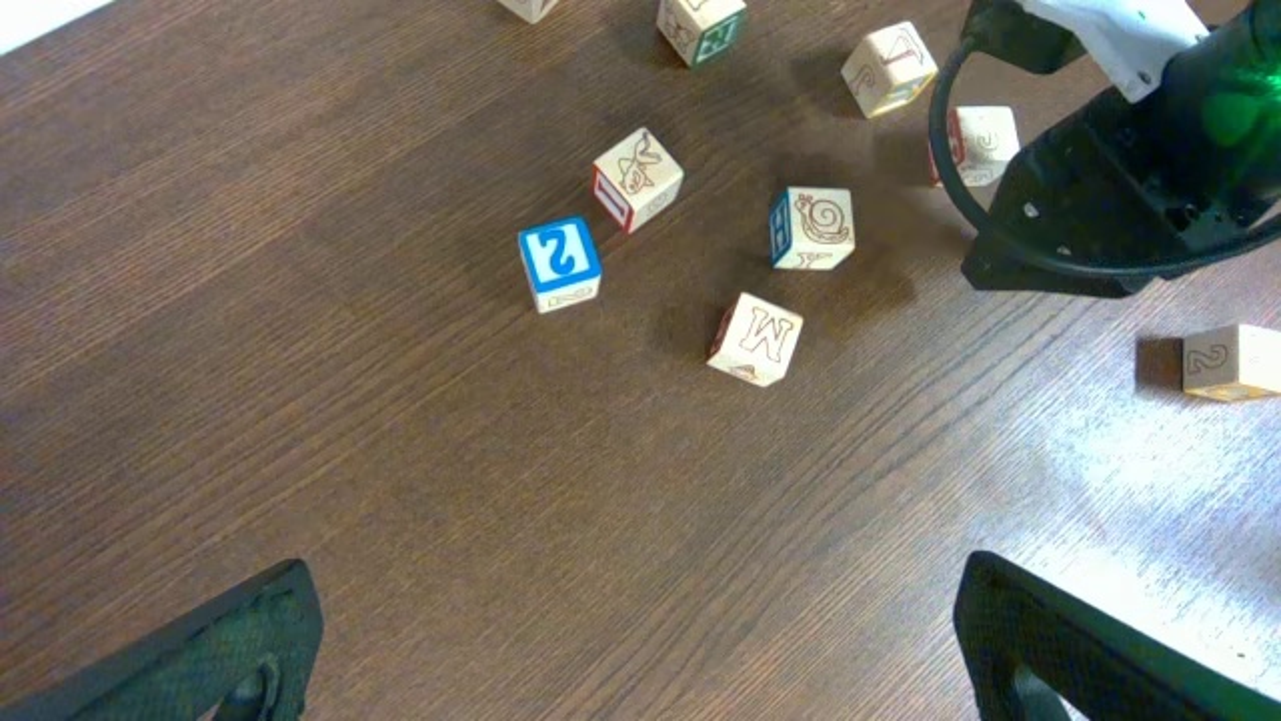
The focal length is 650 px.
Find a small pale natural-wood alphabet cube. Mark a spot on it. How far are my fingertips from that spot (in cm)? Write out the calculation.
Where the fingertips would meet: pixel (635, 591), depth ~ 9.5 cm
Small pale natural-wood alphabet cube: pixel (757, 337), depth ~ 28.4 cm
Forward = object depth - fingertip depth = 28.4 - 9.5 = 18.9 cm
Right of the fingertips ~ 5.2 cm
Down from the fingertips ~ -4.4 cm
Straight-line distance = sqrt(forward**2 + right**2 + down**2) = sqrt(18.9**2 + 5.2**2 + (-4.4)**2) = 20.1 cm
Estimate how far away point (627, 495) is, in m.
0.294
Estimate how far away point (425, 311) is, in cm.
30.0
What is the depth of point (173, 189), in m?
0.298
